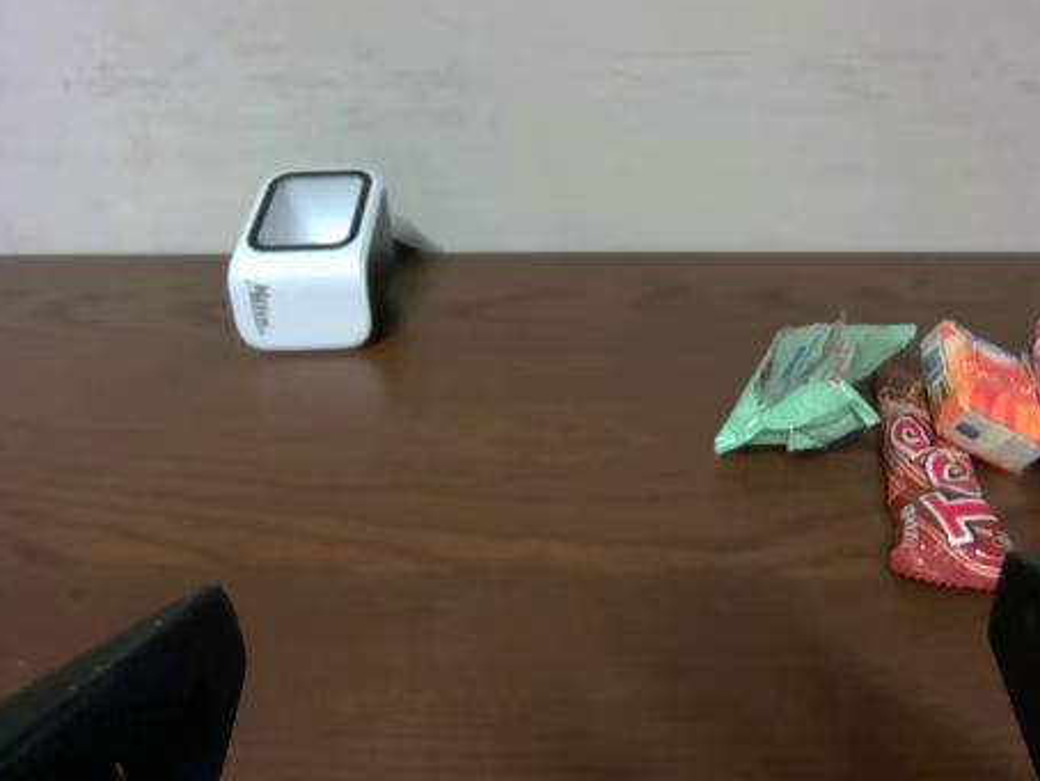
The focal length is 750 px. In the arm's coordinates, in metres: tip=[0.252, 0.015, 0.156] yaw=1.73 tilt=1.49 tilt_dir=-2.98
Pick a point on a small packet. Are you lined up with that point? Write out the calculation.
Small packet: at (979, 381)
Spot straight below the gripper: below the image
Gap right in the image ≈ 0.186 m
Gap up in the image ≈ 0.253 m
Image right, in the arm's axes = (cos(yaw), sin(yaw)) = (cos(1.73), sin(1.73)) = (-0.159, 0.987)
Image up, in the arm's axes = (-sin(yaw), cos(yaw)) = (-0.987, -0.159)
Move = gap right × image right + gap up × image up = 0.186 × (-0.159, 0.987) + 0.253 × (-0.987, -0.159) = (-0.279, 0.143) m
Goal = tip + move = (0.252, 0.015) + (-0.279, 0.143) = (-0.027, 0.158) m
Distance to move = √((-0.279)² + 0.143²) = 0.314 m
Lined up (within 0.02 m)? 0.314 ≥ 0.02, so no
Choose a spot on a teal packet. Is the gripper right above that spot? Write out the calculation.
Teal packet: at (800, 406)
Spot straight below the gripper: below the image
Gap right in the image ≈ 0.096 m
Gap up in the image ≈ 0.246 m
Image right, in the arm's axes = (cos(yaw), sin(yaw)) = (cos(1.73), sin(1.73)) = (-0.159, 0.987)
Image up, in the arm's axes = (-sin(yaw), cos(yaw)) = (-0.987, -0.159)
Move = gap right × image right + gap up × image up = 0.096 × (-0.159, 0.987) + 0.246 × (-0.987, -0.159) = (-0.258, 0.056) m
Goal = tip + move = (0.252, 0.015) + (-0.258, 0.056) = (-0.006, 0.071) m
Distance to move = √((-0.258)² + 0.056²) = 0.264 m
Lined up (within 0.02 m)? 0.264 ≥ 0.02, so no
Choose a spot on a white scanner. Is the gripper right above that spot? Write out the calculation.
White scanner: at (312, 255)
Spot straight below the gripper: below the image
Gap right in the image ≈ -0.181 m
Gap up in the image ≈ 0.368 m
Image right, in the arm's axes = (cos(yaw), sin(yaw)) = (cos(1.73), sin(1.73)) = (-0.159, 0.987)
Image up, in the arm's axes = (-sin(yaw), cos(yaw)) = (-0.987, -0.159)
Move = gap right × image right + gap up × image up = -0.181 × (-0.159, 0.987) + 0.368 × (-0.987, -0.159) = (-0.334, -0.237) m
Goal = tip + move = (0.252, 0.015) + (-0.334, -0.237) = (-0.082, -0.222) m
Distance to move = √((-0.334)² + (-0.237)²) = 0.410 m
Lined up (within 0.02 m)? 0.410 ≥ 0.02, so no
